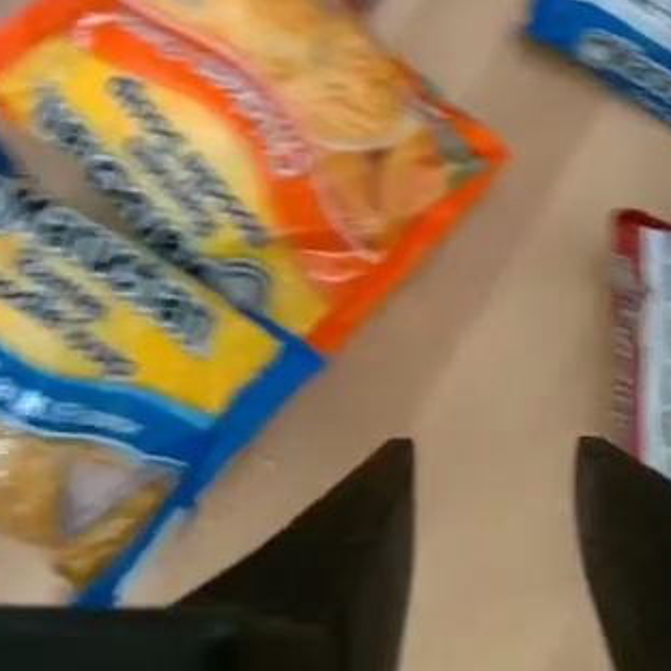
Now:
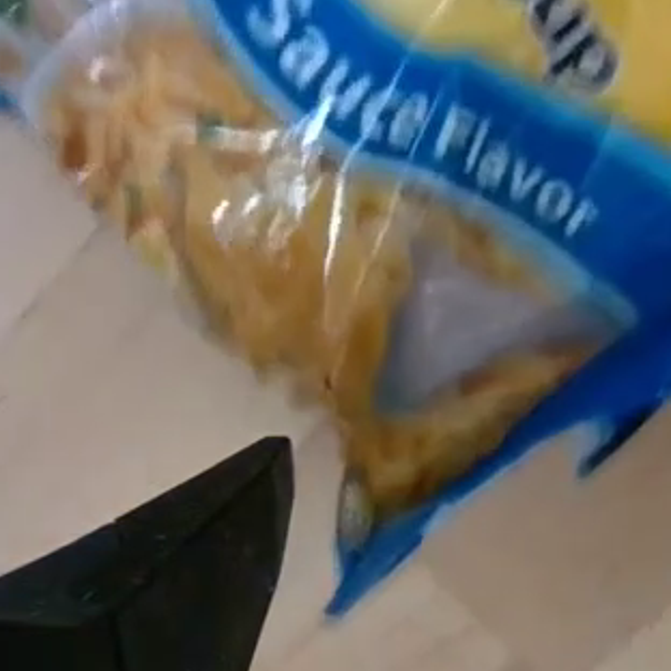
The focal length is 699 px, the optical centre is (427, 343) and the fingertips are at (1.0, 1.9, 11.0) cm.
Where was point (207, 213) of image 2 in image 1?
out of view
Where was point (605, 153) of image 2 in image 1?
[144, 404]
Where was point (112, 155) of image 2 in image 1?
out of view
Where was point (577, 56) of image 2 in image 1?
[119, 369]
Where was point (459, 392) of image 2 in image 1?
[103, 520]
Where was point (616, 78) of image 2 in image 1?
[138, 373]
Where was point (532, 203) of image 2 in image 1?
[116, 432]
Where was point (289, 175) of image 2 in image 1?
[1, 445]
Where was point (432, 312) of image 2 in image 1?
[77, 488]
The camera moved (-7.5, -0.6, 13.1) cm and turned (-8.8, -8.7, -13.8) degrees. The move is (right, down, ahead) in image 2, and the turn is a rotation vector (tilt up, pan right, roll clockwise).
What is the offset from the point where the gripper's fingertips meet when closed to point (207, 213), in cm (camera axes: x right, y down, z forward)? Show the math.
Match in image 1: out of view, so can't triangulate
Depth by eye ≈ 10.4 cm
Right of the camera = (x - centre x) × depth / focal length = (207 - 427) × 10.4 / 699 = -3.3 cm
Down from the camera = (y - centre y) × depth / focal length = (213 - 343) × 10.4 / 699 = -1.9 cm
Offset = (right, down, depth) - fingertips = (-3.3, -1.9, 10.4) - (1.0, 1.9, 11.0) = (-4.3, -3.8, -0.6) cm
Between the fingers? no
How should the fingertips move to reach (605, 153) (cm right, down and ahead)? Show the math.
Match in image 1: (144, 404)
Lens distortion: small
With the camera's turn undone = (144, 404) rotated by (8.8, 8.7, 13.8) degrees = (266, 243)
Shift in x = 266 - 605 = -339 px
Pixels from centre = 266 - 427 = -161 px
Depth = (focal length × move right - pixels from centre × move ahead) / shift = (699 × (-7.5) - (-161) × 13.1) / (-339) = (-5242.5 - (-2109.1)) / (-339) = -3133.4 / (-339) = 9.2 cm
Right of the camera = (x - centre x) × depth / focal length = (605 - 427) × 9.2 / 699 = 2.3 cm
Down from the camera = (y - centre y) × depth / focal length = (153 - 343) × 9.2 / 699 = -2.5 cm
Offset = (right, down, depth) - fingertips = (2.3, -2.5, 9.2) - (1.0, 1.9, 11.0) = (1.3, -4.4, -1.8) cm
Between the fingers? no
